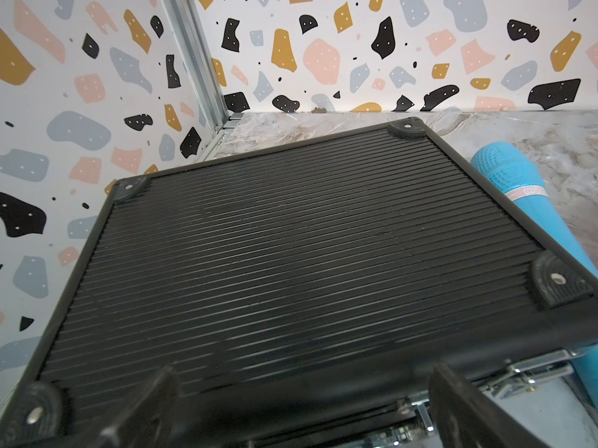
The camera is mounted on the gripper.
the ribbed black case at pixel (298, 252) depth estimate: 0.151 m
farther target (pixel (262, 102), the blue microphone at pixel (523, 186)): Pixel (262, 102)
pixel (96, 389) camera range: 0.113 m
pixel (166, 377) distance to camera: 0.087 m
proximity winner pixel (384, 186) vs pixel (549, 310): Pixel (549, 310)
